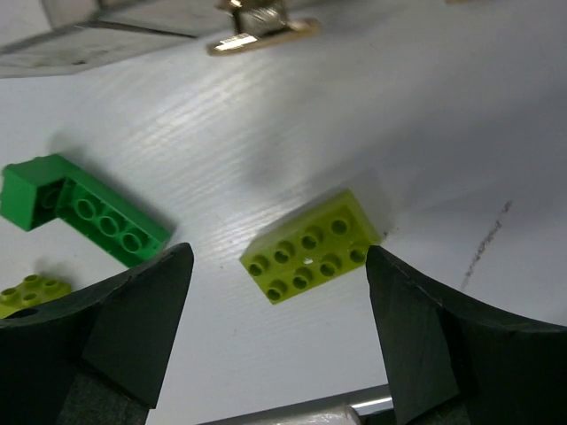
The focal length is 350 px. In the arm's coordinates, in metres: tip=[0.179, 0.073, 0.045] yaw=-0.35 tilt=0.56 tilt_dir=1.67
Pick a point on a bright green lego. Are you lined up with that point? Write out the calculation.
Bright green lego: at (323, 243)
Going straight down, the gripper lands at: (290, 234)
Gap right in the image ≈ 0.016 m
Gap up in the image ≈ -0.003 m
Image right, in the arm's axes = (cos(yaw), sin(yaw)) = (cos(-0.35), sin(-0.35)) = (0.939, -0.343)
Image up, in the arm's axes = (-sin(yaw), cos(yaw)) = (0.343, 0.939)
Move = gap right · image right + gap up · image up = 0.016 · (0.939, -0.343) + (-0.003) · (0.343, 0.939) = (0.014, -0.008) m
Target = tip + move = (0.179, 0.073) + (0.014, -0.008) = (0.193, 0.065) m
Distance to move = √(0.014² + (-0.008)²) = 0.016 m
Lined up (within 0.02 m)? 0.016 < 0.02, so yes
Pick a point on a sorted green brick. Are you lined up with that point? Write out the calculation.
Sorted green brick: at (89, 205)
Going straight down, the gripper lands at: (290, 234)
Gap right in the image ≈ -0.123 m
Gap up in the image ≈ 0.000 m
Image right, in the arm's axes = (cos(yaw), sin(yaw)) = (cos(-0.35), sin(-0.35)) = (0.939, -0.343)
Image up, in the arm's axes = (-sin(yaw), cos(yaw)) = (0.343, 0.939)
Move = gap right · image right + gap up · image up = -0.123 · (0.939, -0.343) + 0.000 · (0.343, 0.939) = (-0.115, 0.042) m
Target = tip + move = (0.179, 0.073) + (-0.115, 0.042) = (0.064, 0.115) m
Distance to move = √((-0.115)² + 0.042²) = 0.122 m
Lined up (within 0.02 m)? 0.122 ≥ 0.02, so no
